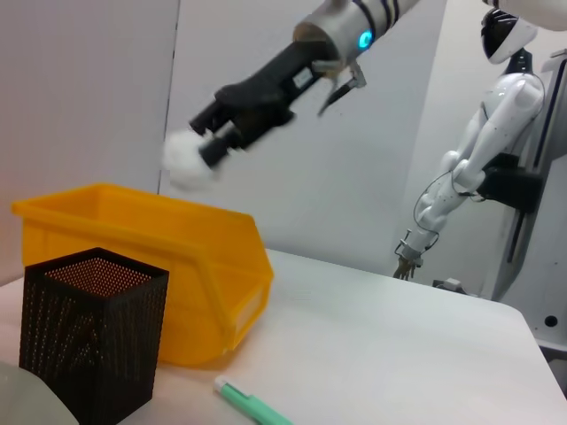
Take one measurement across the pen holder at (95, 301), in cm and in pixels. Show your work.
Real size ≈ 9.7 cm
Edges: (22, 328), (159, 344)
Size in the image = √((159 - 22)² + (344 - 328)²) = 138 px
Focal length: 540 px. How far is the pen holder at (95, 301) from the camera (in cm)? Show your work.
Distance from the camera = focal length × real size / size in the image = 540 × 9.7 / 138 = 38.0 cm
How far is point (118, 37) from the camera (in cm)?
71.5
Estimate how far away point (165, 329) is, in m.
0.47
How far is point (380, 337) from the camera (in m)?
0.61
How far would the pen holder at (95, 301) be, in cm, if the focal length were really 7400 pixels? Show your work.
Distance from the camera = focal length × real size / size in the image = 7400 × 9.7 / 138 = 520.1 cm
